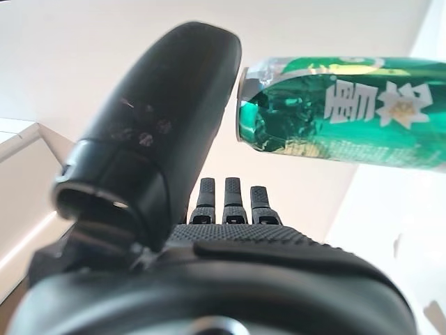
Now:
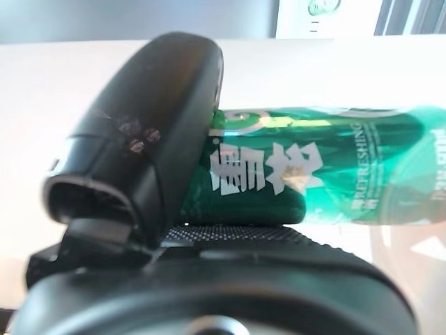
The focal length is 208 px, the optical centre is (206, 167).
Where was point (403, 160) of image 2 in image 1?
out of view
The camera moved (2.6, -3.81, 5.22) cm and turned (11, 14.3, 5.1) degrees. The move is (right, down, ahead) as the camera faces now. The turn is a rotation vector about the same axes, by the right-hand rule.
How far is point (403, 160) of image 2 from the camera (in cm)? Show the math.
In image 1: out of view, so can't triangulate
Depth ≈ 7.2 cm
